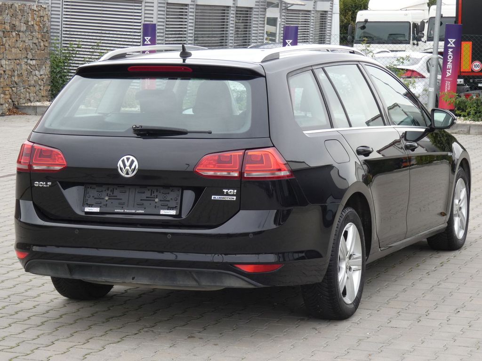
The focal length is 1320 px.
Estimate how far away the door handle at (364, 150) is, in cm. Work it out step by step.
Edge pixels: (356, 148), (372, 152)
Physical span ≈ 9.2 cm
Span in pixels = sqrt((372 - 356)^2 + (152 - 148)^2) = 16 px
Distance from the camera = focal length * physical span / span in pixels = 1320 * 9.2 / 16 = 759.0 cm
